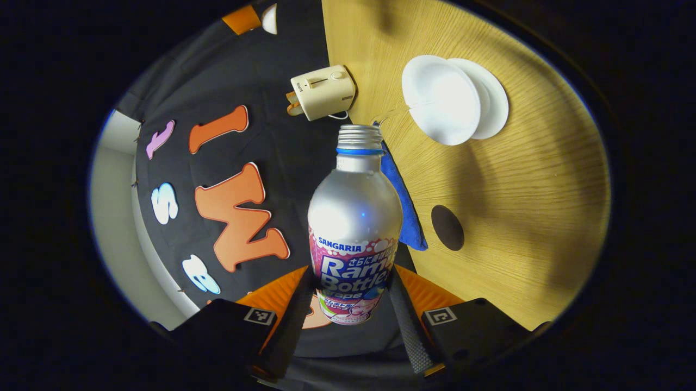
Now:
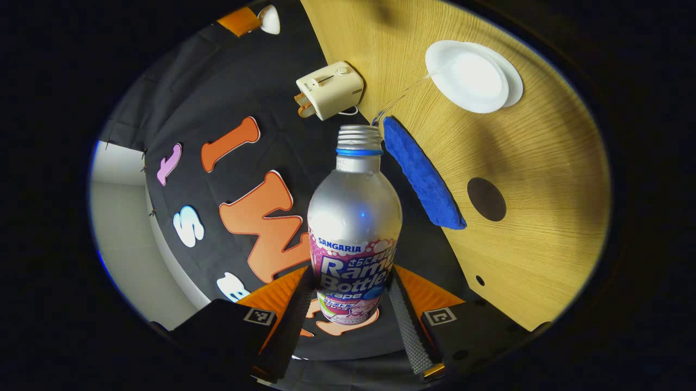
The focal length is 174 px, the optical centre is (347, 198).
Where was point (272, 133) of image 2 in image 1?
[259, 125]
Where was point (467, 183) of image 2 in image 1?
[431, 209]
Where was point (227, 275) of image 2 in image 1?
[193, 257]
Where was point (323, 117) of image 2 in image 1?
[310, 118]
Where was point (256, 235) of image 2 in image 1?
[225, 223]
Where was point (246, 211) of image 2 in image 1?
[220, 198]
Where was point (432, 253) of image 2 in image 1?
hidden
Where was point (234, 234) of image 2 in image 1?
[205, 218]
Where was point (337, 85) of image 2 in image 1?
[328, 89]
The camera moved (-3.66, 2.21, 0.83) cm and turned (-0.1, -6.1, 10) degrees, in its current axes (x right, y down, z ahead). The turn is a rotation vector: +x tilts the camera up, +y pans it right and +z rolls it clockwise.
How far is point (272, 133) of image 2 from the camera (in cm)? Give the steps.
Match in image 1: (259, 125)
Lens distortion: too large to triangulate
Estimated depth ~ 53.0 cm
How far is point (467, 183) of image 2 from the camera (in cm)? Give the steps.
Match in image 1: (431, 209)
Lens distortion: too large to triangulate
Estimated depth ~ 27.0 cm
